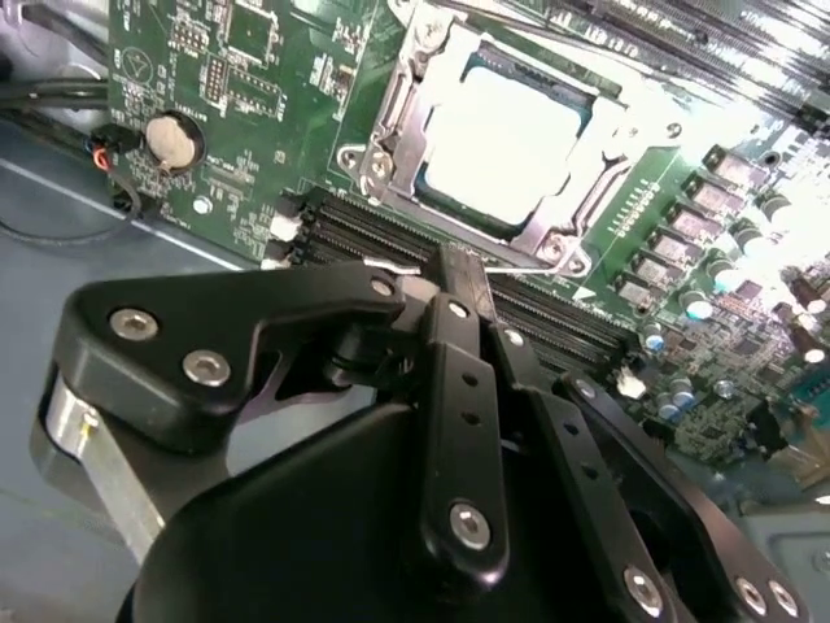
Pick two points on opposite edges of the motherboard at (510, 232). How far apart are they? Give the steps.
True size ≈ 23.9 cm
Edges: (191, 232), (821, 232)
Apparent size = 821 - 191 = 630 px
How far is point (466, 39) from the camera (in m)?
0.15
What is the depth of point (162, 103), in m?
0.19
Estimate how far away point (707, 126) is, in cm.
15.8
